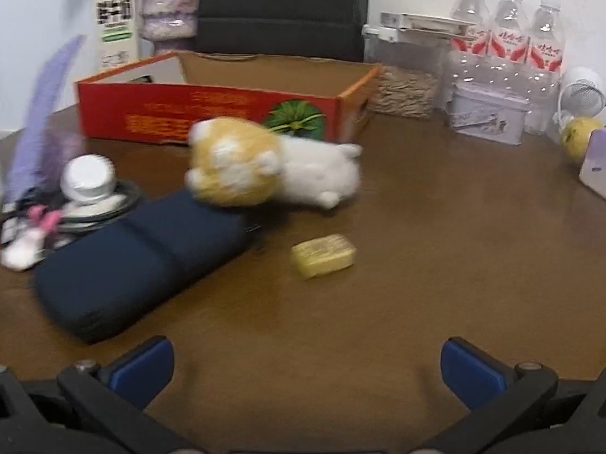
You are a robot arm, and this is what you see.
Say which is more distant from the camera: the navy pouch or the small yellow block.

The small yellow block.

Do you know how wide the small yellow block is?

0.9 in.

How long is the small yellow block, as best you can tell?

1.5 in.

